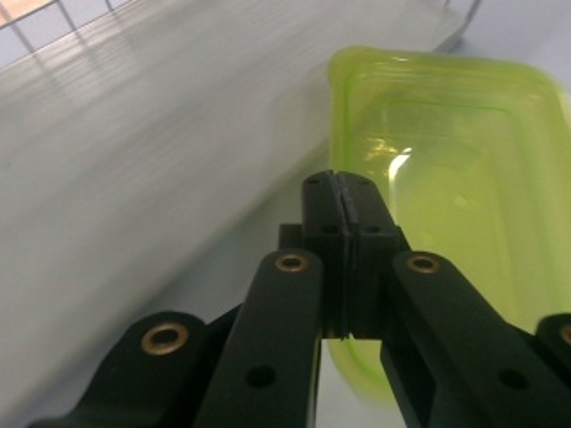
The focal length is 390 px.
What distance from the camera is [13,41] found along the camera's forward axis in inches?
8.96

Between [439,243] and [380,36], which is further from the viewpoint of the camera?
[380,36]

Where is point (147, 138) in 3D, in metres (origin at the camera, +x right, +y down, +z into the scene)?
(-0.071, -0.039, 0.204)

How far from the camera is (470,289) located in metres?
0.070

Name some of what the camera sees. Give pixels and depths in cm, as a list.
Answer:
- container (473, 170): 21.2 cm

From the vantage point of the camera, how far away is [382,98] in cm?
19.6

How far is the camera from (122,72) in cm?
22.1

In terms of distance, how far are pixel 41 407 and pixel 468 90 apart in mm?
239

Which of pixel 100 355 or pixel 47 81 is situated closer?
pixel 100 355

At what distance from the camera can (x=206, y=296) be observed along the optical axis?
184mm

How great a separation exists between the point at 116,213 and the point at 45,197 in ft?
0.115

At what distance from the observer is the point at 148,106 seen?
212 mm

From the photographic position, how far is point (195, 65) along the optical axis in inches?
8.84

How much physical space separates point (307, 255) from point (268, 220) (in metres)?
0.117

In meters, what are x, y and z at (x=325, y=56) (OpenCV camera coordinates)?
(0.024, -0.094, 0.229)

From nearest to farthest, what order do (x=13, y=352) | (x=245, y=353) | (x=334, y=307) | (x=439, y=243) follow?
(x=245, y=353), (x=334, y=307), (x=13, y=352), (x=439, y=243)

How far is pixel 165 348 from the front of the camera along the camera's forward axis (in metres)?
0.062

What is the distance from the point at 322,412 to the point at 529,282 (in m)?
0.118
